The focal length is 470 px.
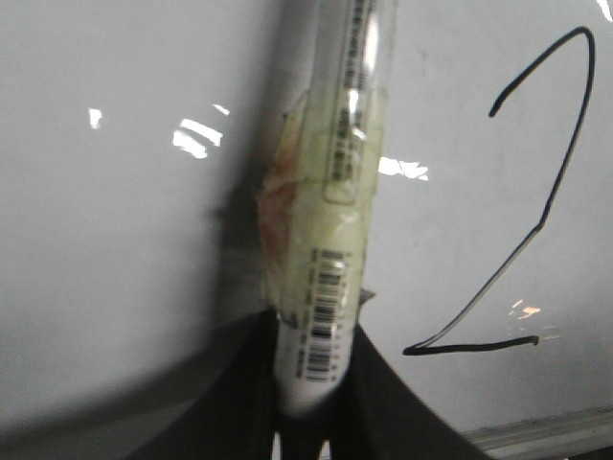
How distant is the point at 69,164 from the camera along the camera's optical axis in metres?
0.10

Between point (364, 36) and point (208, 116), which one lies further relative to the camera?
point (208, 116)

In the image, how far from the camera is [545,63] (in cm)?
14.9

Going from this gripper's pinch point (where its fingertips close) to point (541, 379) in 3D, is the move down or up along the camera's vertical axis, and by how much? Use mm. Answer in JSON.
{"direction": "down", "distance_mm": 36}

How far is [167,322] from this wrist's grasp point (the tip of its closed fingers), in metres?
0.04

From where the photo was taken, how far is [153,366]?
118 mm

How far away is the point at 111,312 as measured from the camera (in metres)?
0.11

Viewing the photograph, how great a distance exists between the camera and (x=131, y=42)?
0.10 meters

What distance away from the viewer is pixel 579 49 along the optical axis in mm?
154

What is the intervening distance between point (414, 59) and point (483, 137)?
0.04 m

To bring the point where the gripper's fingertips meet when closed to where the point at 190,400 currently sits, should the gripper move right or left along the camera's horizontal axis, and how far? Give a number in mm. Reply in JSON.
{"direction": "left", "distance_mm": 30}

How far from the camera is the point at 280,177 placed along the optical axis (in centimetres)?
9.5

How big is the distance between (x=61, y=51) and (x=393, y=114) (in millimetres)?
81

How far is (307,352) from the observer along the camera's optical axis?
0.282 feet

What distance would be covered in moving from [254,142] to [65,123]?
4.0 centimetres

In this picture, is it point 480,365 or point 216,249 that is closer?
point 216,249

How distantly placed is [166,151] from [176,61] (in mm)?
20

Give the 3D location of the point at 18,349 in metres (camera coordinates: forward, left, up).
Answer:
(0.105, 0.063, -0.030)

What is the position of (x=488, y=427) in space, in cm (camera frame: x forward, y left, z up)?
(18.9, -7.2, -8.6)

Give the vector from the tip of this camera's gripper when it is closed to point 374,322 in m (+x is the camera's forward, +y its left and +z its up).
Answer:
(0.032, -0.022, -0.002)

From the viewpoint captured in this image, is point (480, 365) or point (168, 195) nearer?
point (168, 195)

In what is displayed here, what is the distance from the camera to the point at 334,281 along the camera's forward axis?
3.37 inches

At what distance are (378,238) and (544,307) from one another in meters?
0.09

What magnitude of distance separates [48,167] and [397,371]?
12.1 cm

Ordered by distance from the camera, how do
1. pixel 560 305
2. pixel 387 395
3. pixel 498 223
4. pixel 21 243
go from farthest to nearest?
1. pixel 560 305
2. pixel 498 223
3. pixel 21 243
4. pixel 387 395

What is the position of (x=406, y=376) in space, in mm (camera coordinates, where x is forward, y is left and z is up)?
(161, -34, -56)

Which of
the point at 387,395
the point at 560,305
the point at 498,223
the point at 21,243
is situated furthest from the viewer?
the point at 560,305
